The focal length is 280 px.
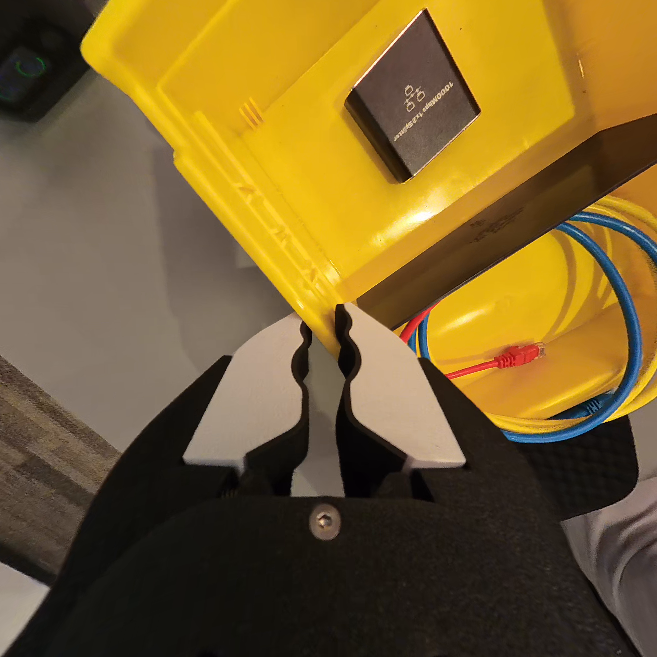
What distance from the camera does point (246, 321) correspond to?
0.740 feet

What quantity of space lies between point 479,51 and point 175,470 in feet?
0.79

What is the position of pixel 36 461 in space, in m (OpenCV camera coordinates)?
(-1.385, 0.628, 1.306)

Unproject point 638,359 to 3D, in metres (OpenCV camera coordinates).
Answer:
(0.199, 0.020, 0.177)

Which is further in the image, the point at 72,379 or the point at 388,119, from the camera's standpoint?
the point at 72,379

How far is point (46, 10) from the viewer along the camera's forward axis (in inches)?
4.84

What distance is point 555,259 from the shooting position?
0.20 meters

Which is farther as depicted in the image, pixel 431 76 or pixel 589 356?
pixel 589 356

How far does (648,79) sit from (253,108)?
0.20m

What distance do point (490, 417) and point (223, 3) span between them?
258mm

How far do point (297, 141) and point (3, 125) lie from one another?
0.18m

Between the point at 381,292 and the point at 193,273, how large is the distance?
141 mm

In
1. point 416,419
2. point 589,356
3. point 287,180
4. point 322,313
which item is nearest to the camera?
point 416,419

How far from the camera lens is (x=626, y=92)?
0.490 feet

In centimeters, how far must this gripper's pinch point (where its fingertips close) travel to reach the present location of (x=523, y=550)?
11.2

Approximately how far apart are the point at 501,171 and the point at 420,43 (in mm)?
88

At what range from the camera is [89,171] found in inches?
7.09

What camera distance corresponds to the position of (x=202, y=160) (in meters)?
0.10

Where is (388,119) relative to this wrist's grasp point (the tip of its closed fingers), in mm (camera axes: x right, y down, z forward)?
(34, -105, 6)

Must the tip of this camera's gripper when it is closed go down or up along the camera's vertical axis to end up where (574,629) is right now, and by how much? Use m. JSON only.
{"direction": "down", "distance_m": 0.053}

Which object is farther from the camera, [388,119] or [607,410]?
[607,410]

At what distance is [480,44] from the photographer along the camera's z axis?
0.15 meters

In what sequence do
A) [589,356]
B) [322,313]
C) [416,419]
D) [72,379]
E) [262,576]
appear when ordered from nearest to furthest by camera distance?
[262,576]
[416,419]
[322,313]
[589,356]
[72,379]

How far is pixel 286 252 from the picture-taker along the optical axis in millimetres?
124

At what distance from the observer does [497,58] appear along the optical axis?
6.15 inches

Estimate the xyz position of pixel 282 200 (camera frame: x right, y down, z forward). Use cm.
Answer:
(-2.9, -8.0, 17.1)

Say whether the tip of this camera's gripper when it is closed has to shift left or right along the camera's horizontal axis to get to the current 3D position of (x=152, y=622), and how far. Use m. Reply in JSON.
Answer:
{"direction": "left", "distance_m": 0.023}
